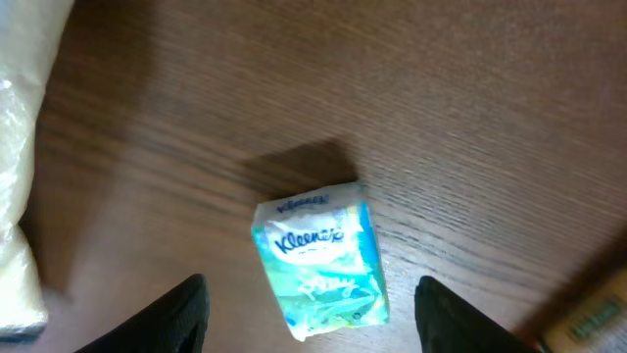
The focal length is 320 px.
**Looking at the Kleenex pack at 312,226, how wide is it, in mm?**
About 48 mm, judging by the image.

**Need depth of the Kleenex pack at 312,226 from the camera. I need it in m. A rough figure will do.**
About 0.13 m from the camera.

